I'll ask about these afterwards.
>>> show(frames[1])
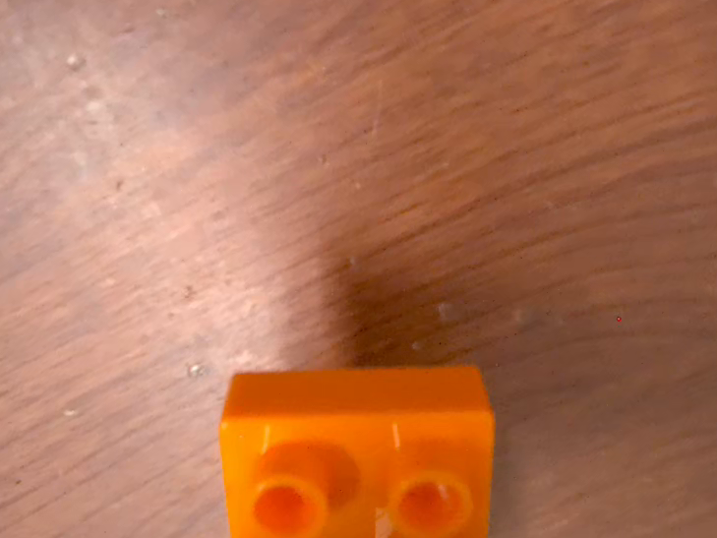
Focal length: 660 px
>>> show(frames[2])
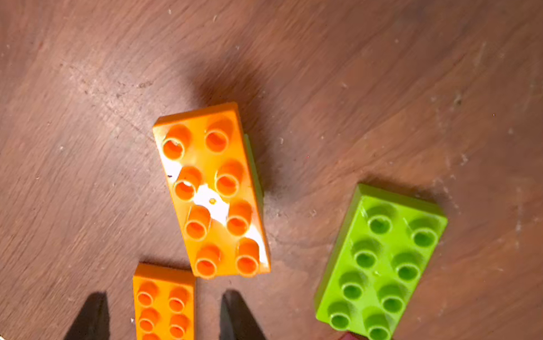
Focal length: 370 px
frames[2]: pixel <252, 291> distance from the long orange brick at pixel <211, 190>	7.6 centimeters.
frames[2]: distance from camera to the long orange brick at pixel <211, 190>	14.3 centimeters.
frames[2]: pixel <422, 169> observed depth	17.2 centimeters.
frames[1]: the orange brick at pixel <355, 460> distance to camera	8.1 centimeters.
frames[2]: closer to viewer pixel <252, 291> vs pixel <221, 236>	Pixel <221, 236>.
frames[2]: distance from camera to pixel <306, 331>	21.1 centimeters.
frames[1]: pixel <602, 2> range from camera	8.8 centimeters.
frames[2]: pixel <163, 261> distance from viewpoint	19.6 centimeters.
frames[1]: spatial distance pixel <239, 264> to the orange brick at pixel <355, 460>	3.8 centimeters.
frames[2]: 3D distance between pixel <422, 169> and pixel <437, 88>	3.1 centimeters.
